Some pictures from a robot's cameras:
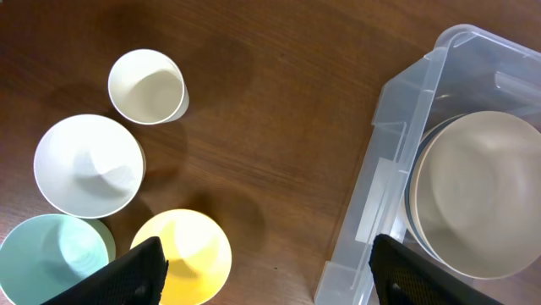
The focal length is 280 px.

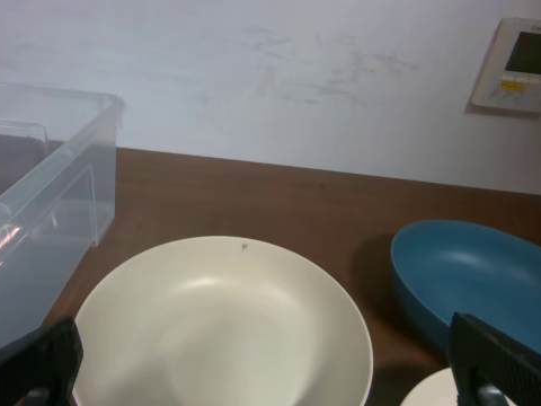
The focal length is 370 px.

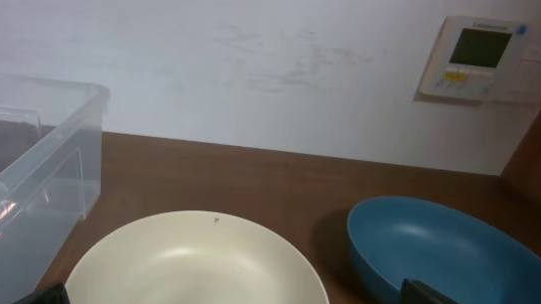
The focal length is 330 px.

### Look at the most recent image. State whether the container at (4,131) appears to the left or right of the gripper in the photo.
left

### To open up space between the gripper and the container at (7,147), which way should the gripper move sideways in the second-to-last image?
right

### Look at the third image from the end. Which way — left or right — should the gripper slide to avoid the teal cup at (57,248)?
right

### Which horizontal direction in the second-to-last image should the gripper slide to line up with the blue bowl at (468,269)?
right

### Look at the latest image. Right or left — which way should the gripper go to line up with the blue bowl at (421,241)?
right

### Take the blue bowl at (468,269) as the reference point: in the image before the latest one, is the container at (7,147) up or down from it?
up

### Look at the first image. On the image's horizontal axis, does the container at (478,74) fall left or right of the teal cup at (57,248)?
right

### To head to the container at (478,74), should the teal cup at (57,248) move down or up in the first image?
up

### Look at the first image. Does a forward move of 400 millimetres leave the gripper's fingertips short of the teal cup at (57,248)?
nope

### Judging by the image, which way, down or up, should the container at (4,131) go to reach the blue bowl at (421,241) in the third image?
down

